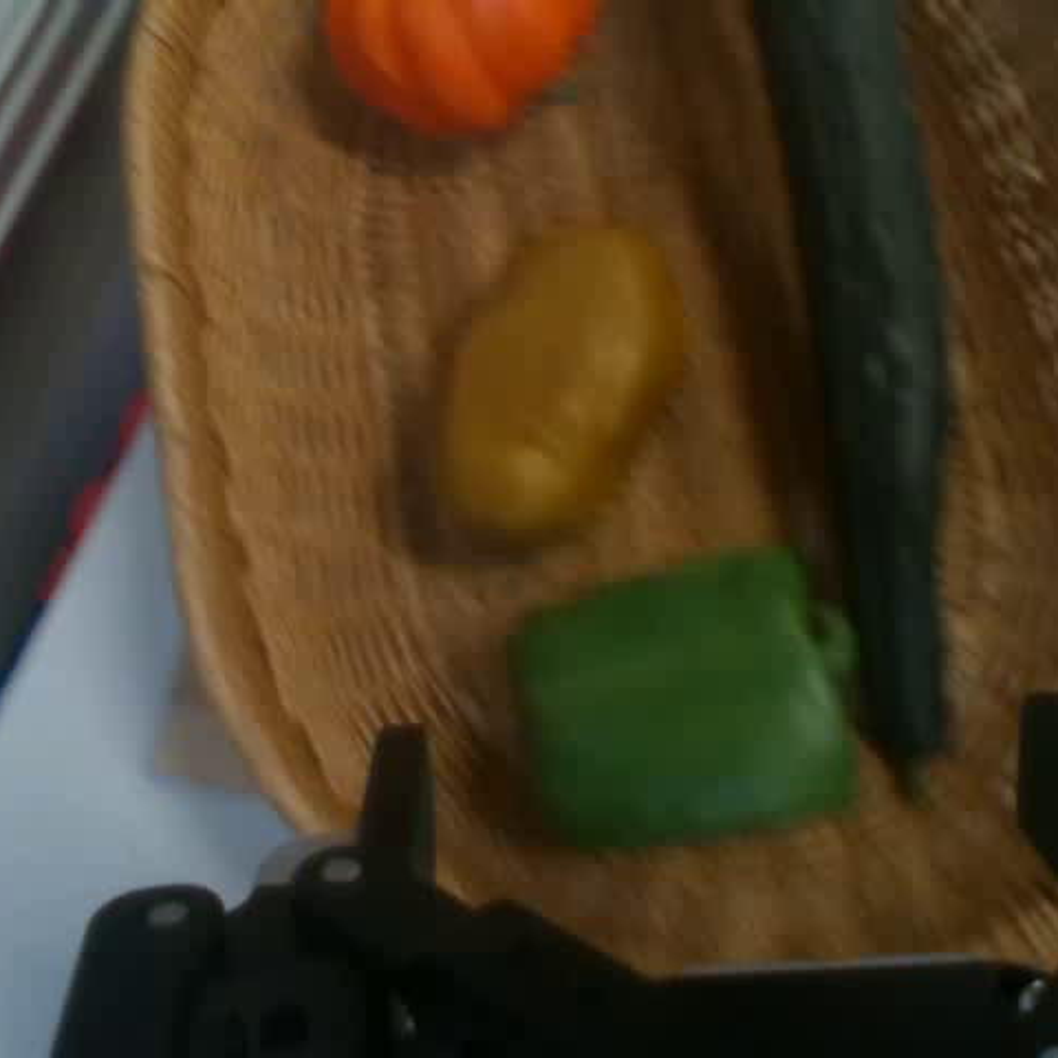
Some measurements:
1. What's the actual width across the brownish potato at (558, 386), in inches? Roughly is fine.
around 2in
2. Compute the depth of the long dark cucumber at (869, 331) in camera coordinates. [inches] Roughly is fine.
around 13in
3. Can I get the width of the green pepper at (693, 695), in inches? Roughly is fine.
around 3in
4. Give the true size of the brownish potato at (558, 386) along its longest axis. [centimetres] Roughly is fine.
around 9cm
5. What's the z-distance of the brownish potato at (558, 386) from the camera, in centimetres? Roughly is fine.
around 33cm
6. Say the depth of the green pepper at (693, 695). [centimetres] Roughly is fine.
around 31cm
